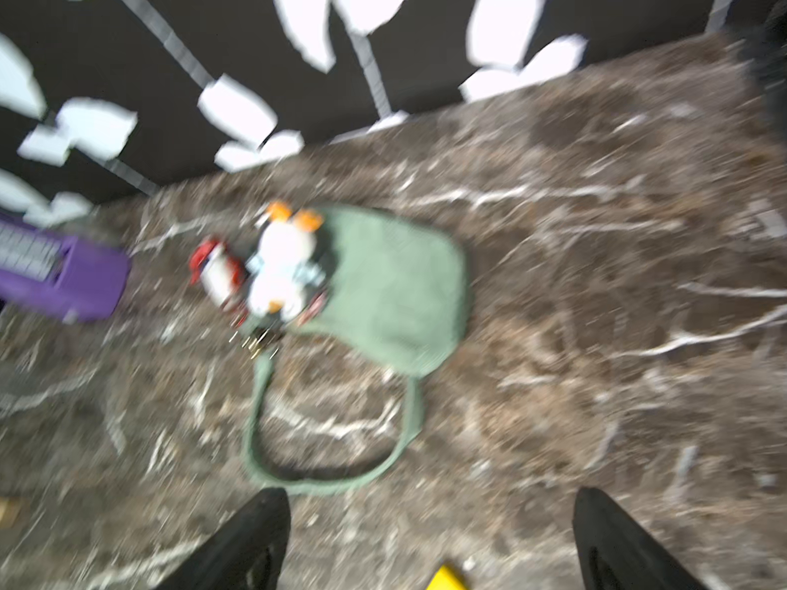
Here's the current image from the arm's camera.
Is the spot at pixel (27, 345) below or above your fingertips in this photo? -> Above.
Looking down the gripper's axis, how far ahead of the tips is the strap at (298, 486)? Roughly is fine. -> 16 cm.
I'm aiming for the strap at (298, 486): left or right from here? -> Left.
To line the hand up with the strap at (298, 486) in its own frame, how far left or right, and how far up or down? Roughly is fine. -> 13 cm left / 20 cm down.
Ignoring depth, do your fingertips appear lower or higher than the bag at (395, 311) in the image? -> Lower.
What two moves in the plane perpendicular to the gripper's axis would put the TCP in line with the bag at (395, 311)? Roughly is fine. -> 3 cm left / 7 cm down.
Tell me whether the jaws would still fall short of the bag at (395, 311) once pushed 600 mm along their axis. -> Nope.
